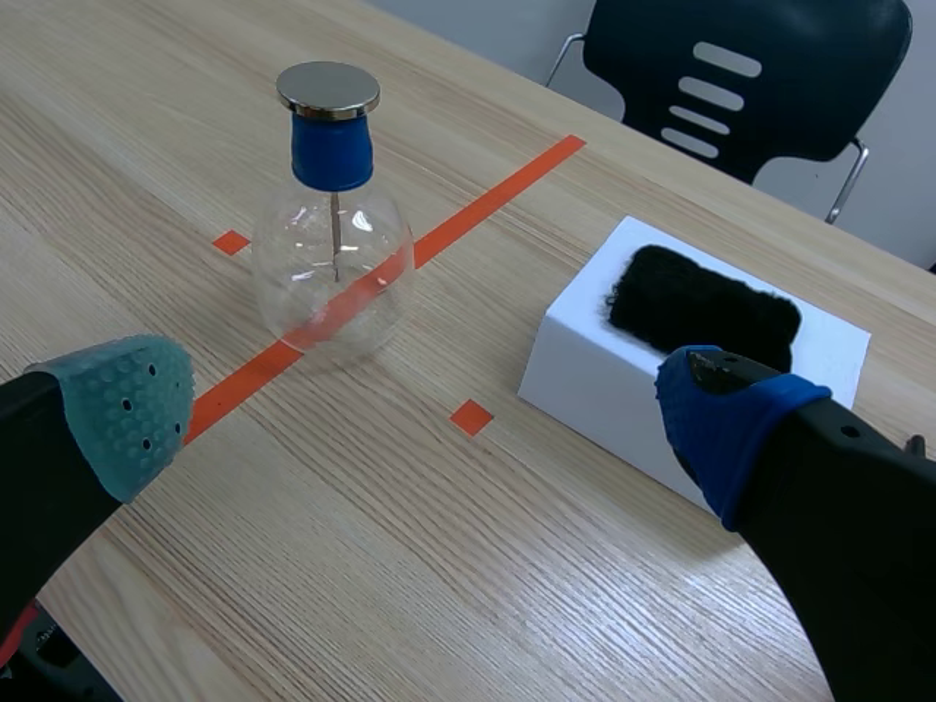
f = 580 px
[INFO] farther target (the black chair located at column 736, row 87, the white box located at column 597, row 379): The black chair.
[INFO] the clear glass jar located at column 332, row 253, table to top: 0.154 meters.
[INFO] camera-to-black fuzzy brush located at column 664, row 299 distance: 0.305 meters.
